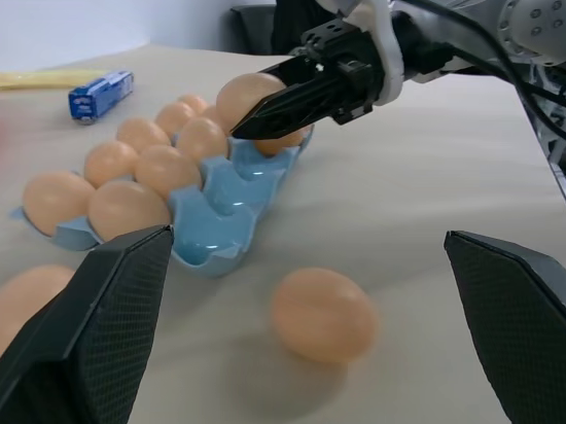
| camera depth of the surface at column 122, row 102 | 53.3 cm |
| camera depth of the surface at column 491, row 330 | 8.2 cm |
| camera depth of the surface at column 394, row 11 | 26.2 cm |
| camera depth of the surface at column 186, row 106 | 36.4 cm |
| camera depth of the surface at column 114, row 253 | 7.6 cm |
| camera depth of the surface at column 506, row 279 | 7.7 cm |
